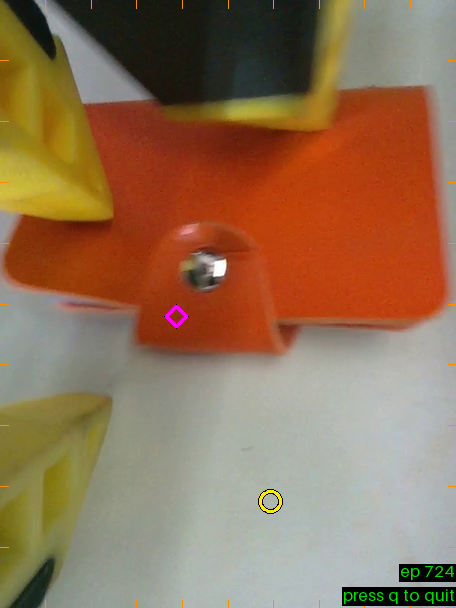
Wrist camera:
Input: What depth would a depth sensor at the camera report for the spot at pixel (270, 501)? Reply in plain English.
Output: Roughly 8.0cm from the viewpoint.
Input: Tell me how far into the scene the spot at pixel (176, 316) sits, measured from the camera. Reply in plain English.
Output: Estimated at 8.4cm.
